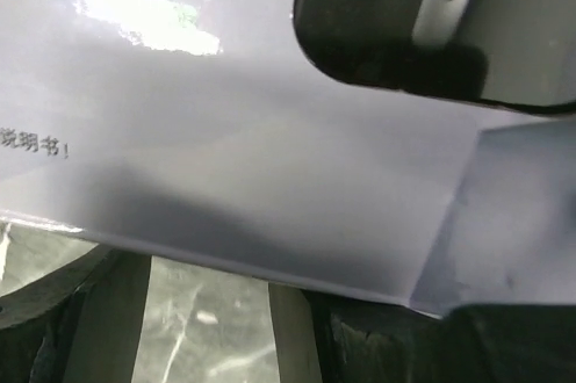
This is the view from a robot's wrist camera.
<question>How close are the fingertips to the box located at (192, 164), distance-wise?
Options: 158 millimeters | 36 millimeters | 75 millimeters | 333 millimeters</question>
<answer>75 millimeters</answer>
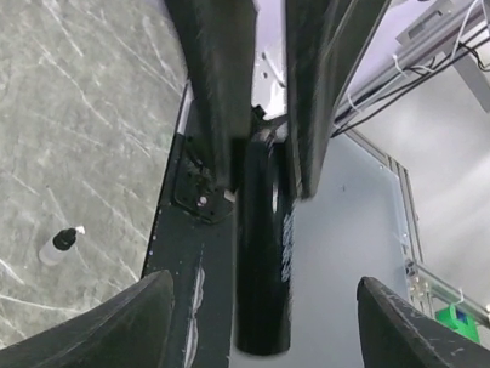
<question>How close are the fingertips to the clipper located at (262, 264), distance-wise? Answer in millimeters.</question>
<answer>16 millimeters</answer>
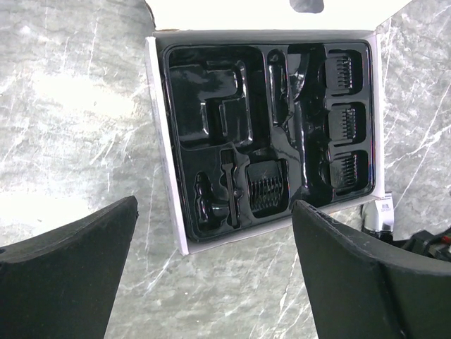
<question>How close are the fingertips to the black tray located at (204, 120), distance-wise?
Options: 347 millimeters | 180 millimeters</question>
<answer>180 millimeters</answer>
